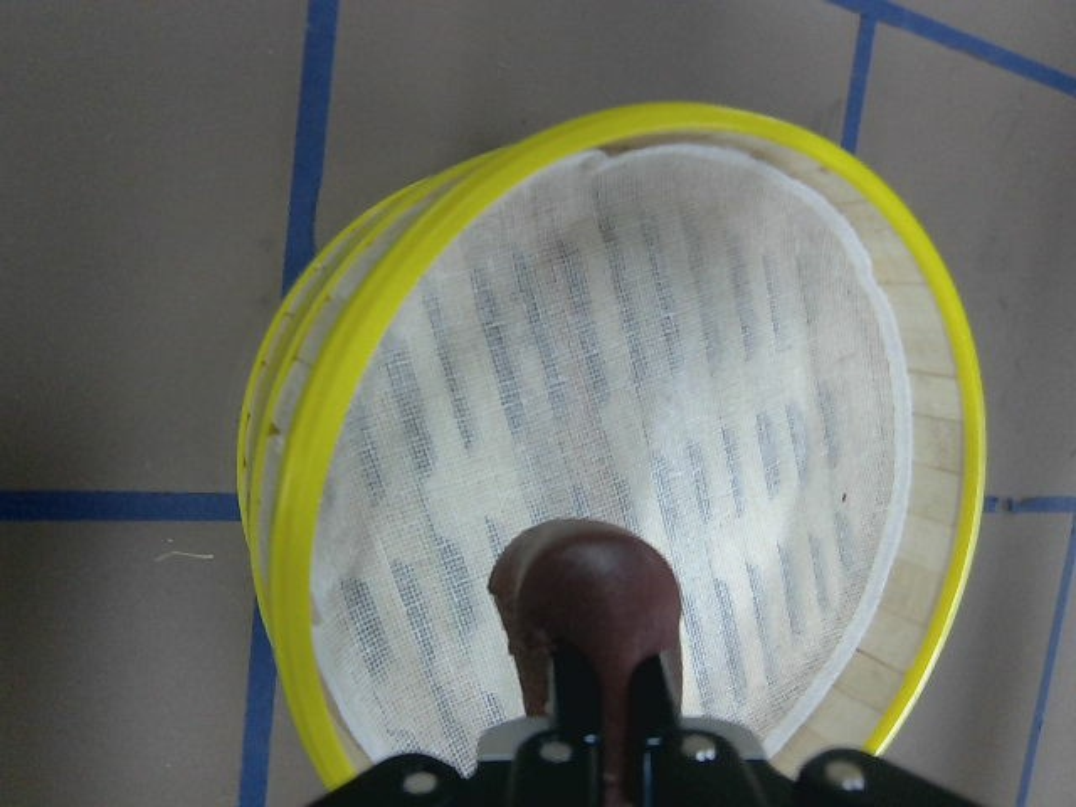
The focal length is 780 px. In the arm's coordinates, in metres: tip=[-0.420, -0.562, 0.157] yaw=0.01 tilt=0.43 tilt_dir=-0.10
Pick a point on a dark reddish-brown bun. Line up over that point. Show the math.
Dark reddish-brown bun: at (582, 607)
Spot straight below the gripper: (475, 566)
Offset right in the picture ~ -0.011 m (as if seen from straight overhead; perspective puts the point's pixel right of the landing spot)
Offset up in the picture ~ 0.024 m (as if seen from straight overhead; perspective puts the point's pixel below the landing spot)
Picture right, in the arm's axes = (cos(yaw), sin(yaw)) = (cos(0.01), sin(0.01)) = (1.000, 0.010)
Picture up, in the arm's axes = (-sin(yaw), cos(yaw)) = (-0.010, 1.000)
Move = offset right * picture right + offset up * picture up = -0.011 * (1.000, 0.010) + 0.024 * (-0.010, 1.000) = (-0.011, 0.024) m
New position = tip + move = (-0.420, -0.562) + (-0.011, 0.024) = (-0.431, -0.538) m
Length of the move = sqrt((-0.011)**2 + 0.024**2) = 0.026 m
Already lined up (within 0.02 m)? 0.026 >= 0.02, so no
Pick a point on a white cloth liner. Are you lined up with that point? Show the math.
White cloth liner: at (673, 370)
Spot straight below the gripper: (475, 566)
Offset right in the picture ~ 0.070 m
Offset up in the picture ~ 0.054 m
Picture right, in the arm's axes = (cos(yaw), sin(yaw)) = (cos(0.01), sin(0.01)) = (1.000, 0.010)
Picture up, in the arm's axes = (-sin(yaw), cos(yaw)) = (-0.010, 1.000)
Move = offset right * picture right + offset up * picture up = 0.070 * (1.000, 0.010) + 0.054 * (-0.010, 1.000) = (0.069, 0.055) m
New position = tip + move = (-0.420, -0.562) + (0.069, 0.055) = (-0.351, -0.507) m
Length of the move = sqrt(0.069**2 + 0.055**2) = 0.088 m
Lined up (within 0.02 m)? 0.088 >= 0.02, so no
